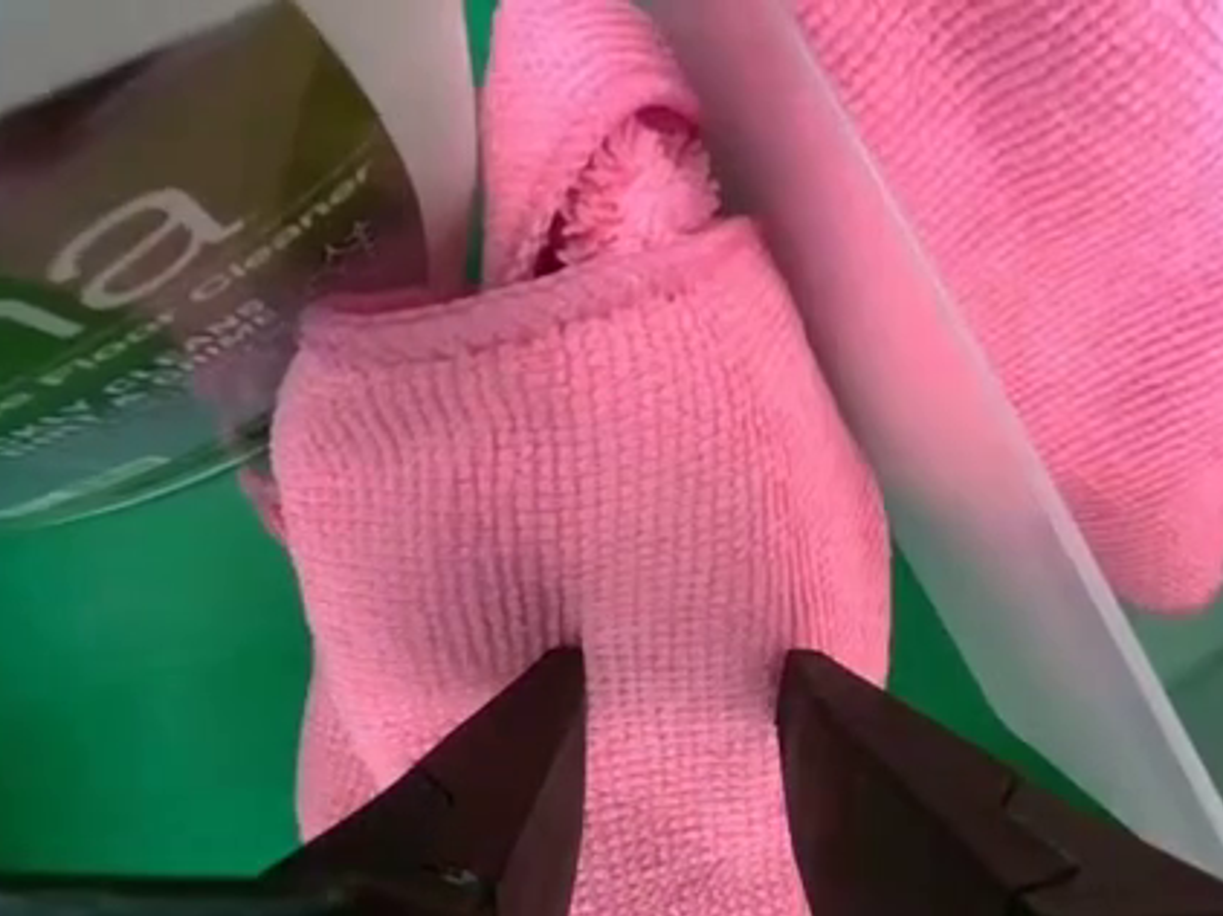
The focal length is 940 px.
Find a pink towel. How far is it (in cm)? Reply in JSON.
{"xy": [569, 465], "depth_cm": 9.8}
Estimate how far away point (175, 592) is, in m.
0.15
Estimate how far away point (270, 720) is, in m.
0.16
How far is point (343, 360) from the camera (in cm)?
9.5
